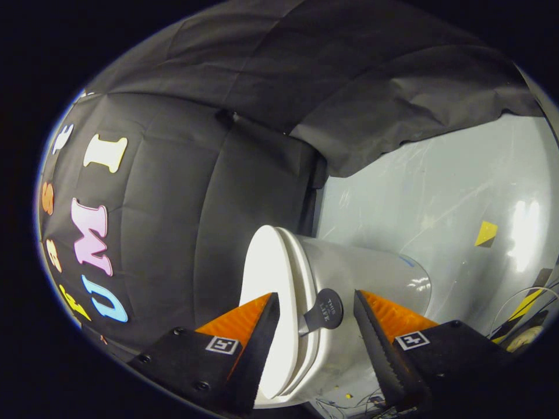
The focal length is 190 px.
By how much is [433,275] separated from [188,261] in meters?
0.829

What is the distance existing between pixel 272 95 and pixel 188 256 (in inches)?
30.58

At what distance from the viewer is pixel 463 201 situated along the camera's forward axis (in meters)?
0.262

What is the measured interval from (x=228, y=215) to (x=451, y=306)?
0.785m

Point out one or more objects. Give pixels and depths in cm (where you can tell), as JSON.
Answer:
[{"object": "floor", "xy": [433, 192], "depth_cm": 34.8}, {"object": "toilet lid", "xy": [264, 291]}, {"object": "toilet bowl", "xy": [369, 273]}]

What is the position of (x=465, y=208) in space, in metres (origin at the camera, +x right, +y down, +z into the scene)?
(0.379, -0.008, 0.255)

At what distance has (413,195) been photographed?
408 millimetres

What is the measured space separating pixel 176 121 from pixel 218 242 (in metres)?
0.603

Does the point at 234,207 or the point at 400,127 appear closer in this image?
the point at 400,127

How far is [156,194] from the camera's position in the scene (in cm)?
63.7

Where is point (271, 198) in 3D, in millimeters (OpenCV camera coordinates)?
(-37, -56, 819)

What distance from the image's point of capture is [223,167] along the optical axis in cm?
72.6

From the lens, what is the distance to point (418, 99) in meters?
0.339

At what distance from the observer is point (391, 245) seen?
17.29 inches

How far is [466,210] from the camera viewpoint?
251 mm

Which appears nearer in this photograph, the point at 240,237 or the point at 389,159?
the point at 389,159

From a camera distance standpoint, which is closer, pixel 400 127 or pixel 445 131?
pixel 445 131

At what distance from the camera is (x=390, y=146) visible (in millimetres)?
524
